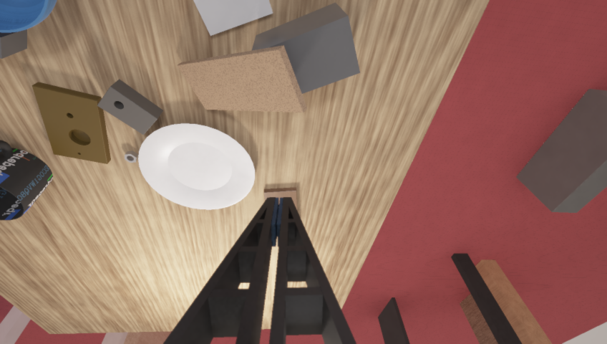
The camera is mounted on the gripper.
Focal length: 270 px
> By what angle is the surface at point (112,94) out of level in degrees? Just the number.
0
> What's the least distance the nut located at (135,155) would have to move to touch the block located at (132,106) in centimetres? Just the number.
5.8
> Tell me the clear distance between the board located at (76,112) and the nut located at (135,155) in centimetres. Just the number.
2.3
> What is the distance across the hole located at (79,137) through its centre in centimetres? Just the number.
2.7
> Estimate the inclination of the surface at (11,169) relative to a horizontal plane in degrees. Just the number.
87
